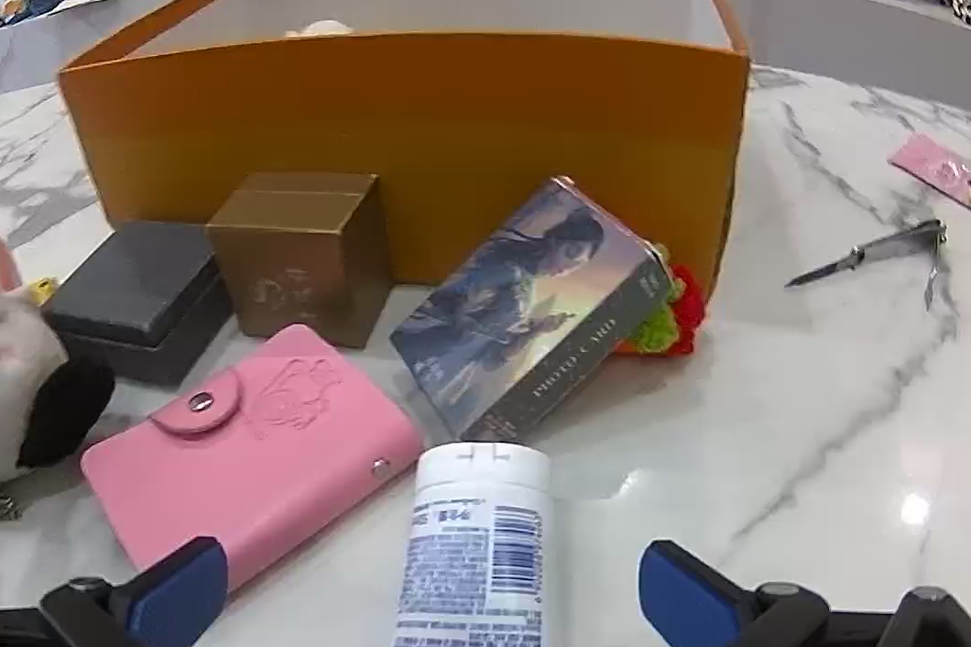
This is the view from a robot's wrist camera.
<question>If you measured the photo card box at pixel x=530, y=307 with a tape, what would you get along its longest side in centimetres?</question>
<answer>8.7 cm.</answer>
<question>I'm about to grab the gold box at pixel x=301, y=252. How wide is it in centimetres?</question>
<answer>7.1 cm.</answer>
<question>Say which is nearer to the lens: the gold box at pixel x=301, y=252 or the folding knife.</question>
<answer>The gold box.</answer>
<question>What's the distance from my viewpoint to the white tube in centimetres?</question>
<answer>17.8 cm.</answer>
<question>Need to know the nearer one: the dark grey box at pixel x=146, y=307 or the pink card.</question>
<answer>The dark grey box.</answer>
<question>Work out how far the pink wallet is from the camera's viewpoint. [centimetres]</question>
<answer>22.1 cm.</answer>
